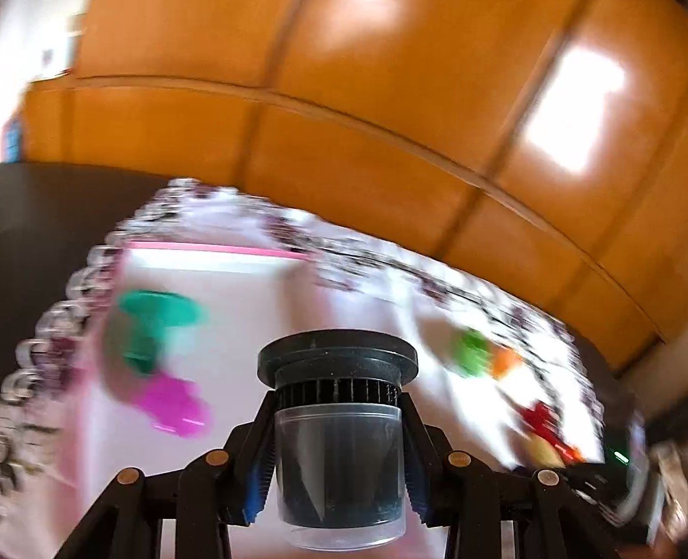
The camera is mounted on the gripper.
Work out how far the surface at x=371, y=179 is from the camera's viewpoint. 0.471 m or so.
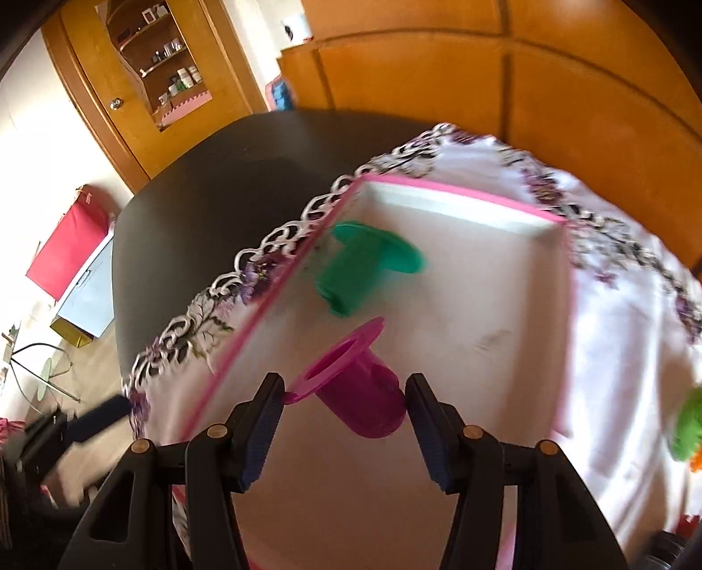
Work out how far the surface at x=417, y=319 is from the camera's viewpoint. 0.175 m or so.
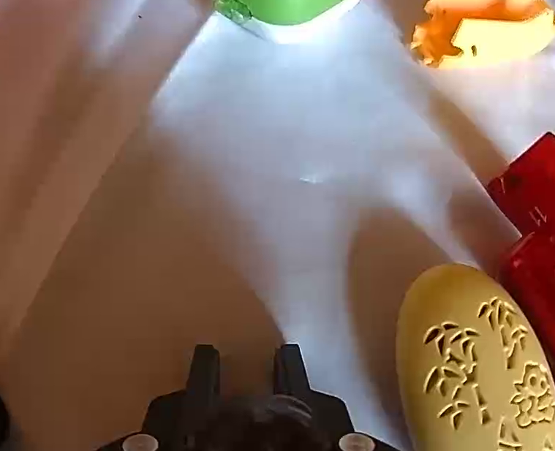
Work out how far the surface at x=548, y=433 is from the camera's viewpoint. 0.089 m or so.
